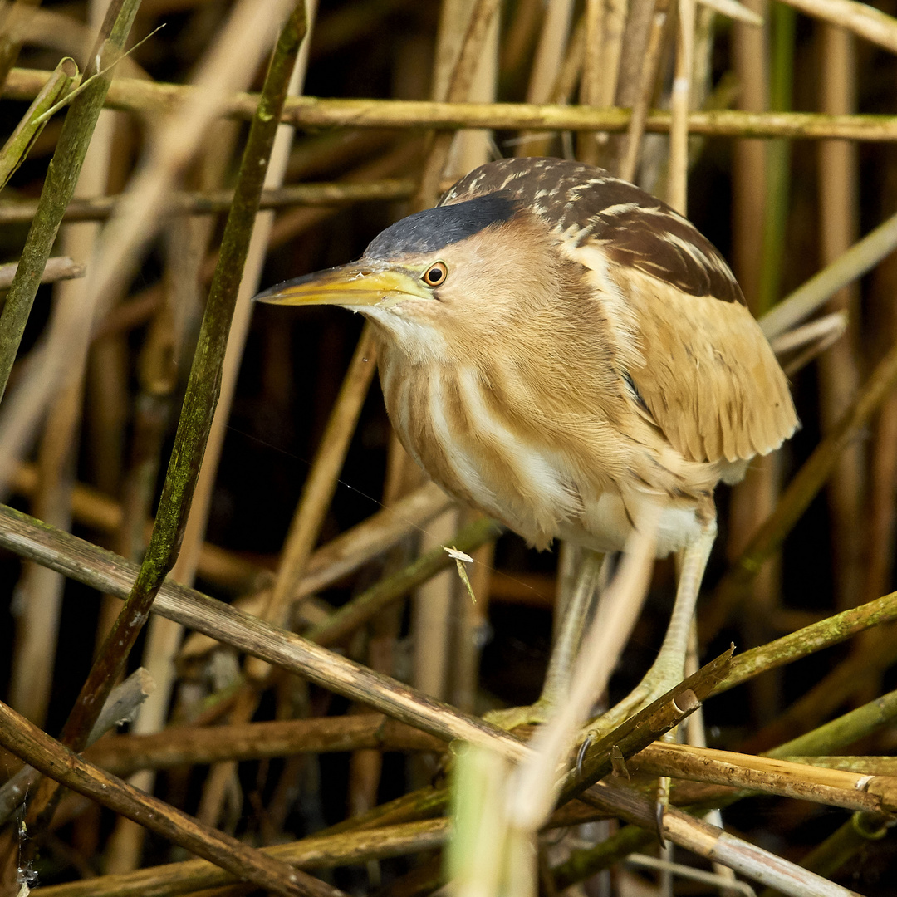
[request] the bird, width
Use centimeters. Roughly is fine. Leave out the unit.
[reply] 11
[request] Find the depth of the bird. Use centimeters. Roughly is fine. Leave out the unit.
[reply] 50
